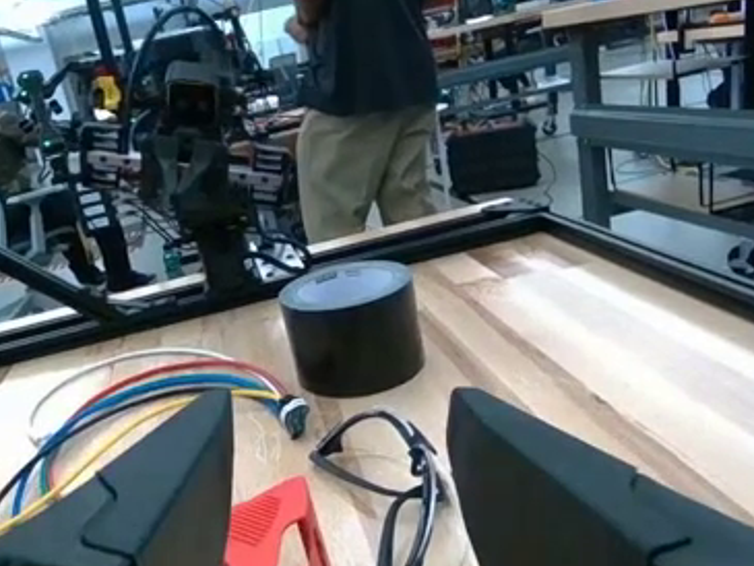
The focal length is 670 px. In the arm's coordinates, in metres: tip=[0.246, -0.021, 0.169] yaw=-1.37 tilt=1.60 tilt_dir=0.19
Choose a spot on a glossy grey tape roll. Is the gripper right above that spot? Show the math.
Glossy grey tape roll: at (348, 304)
Going straight down, the gripper lands: below the picture
Offset right in the picture: about 0.018 m
Offset up in the picture: about 0.359 m
Picture right, in the arm's axes = (cos(yaw), sin(yaw)) = (cos(-1.37), sin(-1.37)) = (0.199, -0.980)
Picture up, in the arm's axes = (-sin(yaw), cos(yaw)) = (0.980, 0.199)
Move = offset right * picture right + offset up * picture up = 0.018 * (0.199, -0.980) + 0.359 * (0.980, 0.199) = (0.355, 0.054) m
Target = tip + move = (0.246, -0.021) + (0.355, 0.054) = (0.601, 0.033) m
Distance to move = sqrt(0.355^2 + 0.054^2) = 0.359 m
Lined up (within 0.02 m)? 0.359 >= 0.02, so no
